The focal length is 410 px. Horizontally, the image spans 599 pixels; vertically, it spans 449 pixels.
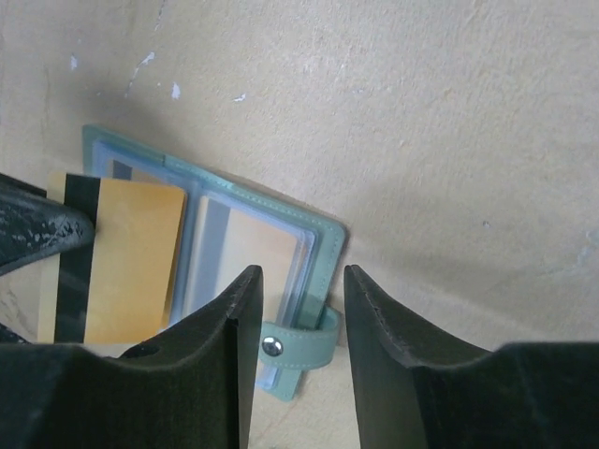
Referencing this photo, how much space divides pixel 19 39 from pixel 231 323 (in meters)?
0.242

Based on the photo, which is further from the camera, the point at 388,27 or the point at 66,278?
the point at 66,278

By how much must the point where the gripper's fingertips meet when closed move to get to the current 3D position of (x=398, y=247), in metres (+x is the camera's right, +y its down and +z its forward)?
(0.040, -0.008, 0.021)

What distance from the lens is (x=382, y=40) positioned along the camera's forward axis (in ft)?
0.499

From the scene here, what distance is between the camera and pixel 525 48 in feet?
0.437

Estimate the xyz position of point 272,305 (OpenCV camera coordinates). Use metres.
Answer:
(-0.013, 0.040, 0.201)

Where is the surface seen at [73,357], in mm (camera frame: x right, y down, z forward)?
(-20, 12, 35)

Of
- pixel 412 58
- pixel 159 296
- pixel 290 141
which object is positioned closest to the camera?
pixel 412 58

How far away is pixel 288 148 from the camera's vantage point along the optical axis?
7.09 inches

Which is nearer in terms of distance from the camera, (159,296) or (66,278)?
(66,278)

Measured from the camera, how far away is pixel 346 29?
0.156 m

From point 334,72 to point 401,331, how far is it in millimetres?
115

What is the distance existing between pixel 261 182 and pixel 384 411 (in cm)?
13.3

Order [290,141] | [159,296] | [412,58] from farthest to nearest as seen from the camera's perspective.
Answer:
[159,296] → [290,141] → [412,58]

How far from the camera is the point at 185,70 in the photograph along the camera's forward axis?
19.3 centimetres

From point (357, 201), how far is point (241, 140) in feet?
0.200

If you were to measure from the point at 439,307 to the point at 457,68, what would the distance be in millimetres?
94

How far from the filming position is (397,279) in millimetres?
174

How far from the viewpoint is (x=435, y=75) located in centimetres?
14.7

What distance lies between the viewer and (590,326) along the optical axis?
0.146 m

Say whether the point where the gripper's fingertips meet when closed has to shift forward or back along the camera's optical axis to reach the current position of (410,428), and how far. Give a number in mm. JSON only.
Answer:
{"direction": "back", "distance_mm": 90}

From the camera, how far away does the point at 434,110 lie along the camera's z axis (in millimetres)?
151

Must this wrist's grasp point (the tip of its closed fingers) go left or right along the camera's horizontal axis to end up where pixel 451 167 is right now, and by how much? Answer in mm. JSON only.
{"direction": "right", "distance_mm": 56}

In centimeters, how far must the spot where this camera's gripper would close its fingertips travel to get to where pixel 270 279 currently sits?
5.3

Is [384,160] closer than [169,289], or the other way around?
[384,160]

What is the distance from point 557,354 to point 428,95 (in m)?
0.134

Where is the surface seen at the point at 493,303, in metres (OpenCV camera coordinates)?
(0.077, 0.031, 0.159)
